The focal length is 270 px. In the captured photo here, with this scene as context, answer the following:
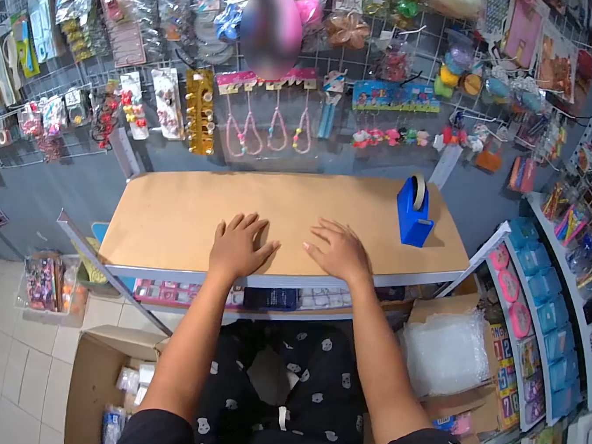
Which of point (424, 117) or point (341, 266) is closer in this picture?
point (341, 266)

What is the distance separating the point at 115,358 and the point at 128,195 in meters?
0.613

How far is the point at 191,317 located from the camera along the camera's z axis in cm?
39.5

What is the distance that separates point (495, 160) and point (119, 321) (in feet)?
5.618

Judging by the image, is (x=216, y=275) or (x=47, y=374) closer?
(x=216, y=275)

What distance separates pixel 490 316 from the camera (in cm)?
117.2

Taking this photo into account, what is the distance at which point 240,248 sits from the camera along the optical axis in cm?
49.6

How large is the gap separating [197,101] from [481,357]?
1.057 meters

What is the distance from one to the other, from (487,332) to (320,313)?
603 mm

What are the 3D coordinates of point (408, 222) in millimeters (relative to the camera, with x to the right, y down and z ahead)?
(262, 1, 591)

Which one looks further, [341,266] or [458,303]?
[458,303]

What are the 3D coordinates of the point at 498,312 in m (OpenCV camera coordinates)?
(1.142, 0.478, 1.115)

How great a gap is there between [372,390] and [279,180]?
517mm

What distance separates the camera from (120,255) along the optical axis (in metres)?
0.500

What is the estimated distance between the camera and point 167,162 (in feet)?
2.279

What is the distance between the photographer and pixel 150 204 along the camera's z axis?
593 millimetres

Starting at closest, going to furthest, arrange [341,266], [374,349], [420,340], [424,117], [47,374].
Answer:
1. [374,349]
2. [341,266]
3. [424,117]
4. [420,340]
5. [47,374]

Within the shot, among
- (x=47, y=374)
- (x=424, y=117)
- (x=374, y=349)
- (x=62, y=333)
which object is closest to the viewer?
(x=374, y=349)

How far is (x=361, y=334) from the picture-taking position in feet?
1.472

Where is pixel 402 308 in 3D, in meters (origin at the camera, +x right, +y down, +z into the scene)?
(0.297, 0.232, 0.673)

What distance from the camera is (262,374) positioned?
1.107 m

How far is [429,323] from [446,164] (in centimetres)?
45.0

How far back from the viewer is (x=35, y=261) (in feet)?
3.136
